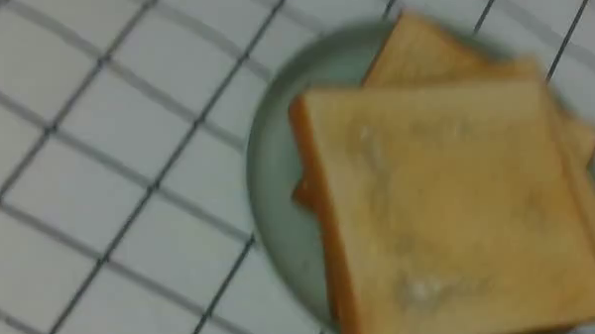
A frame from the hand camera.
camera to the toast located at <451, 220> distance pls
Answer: 374 millimeters
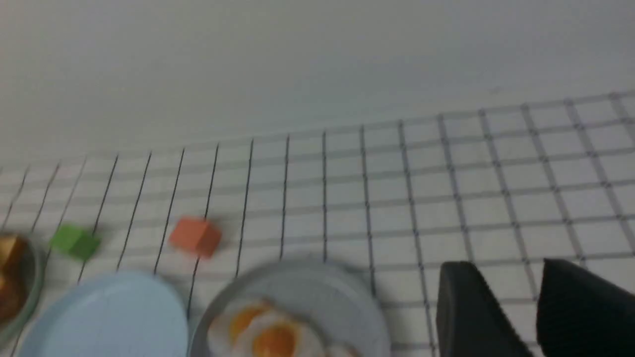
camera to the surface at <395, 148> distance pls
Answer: 524 millimeters
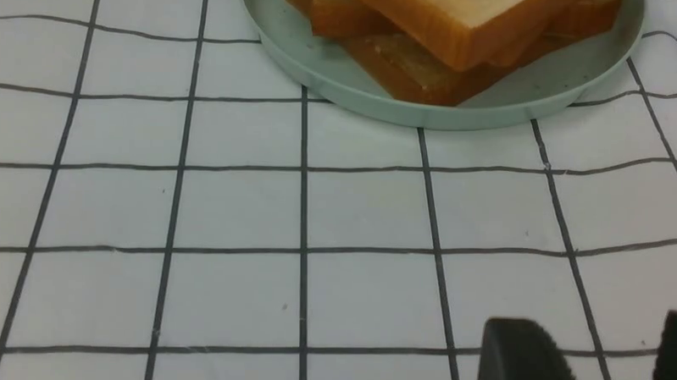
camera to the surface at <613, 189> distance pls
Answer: 304 millimeters
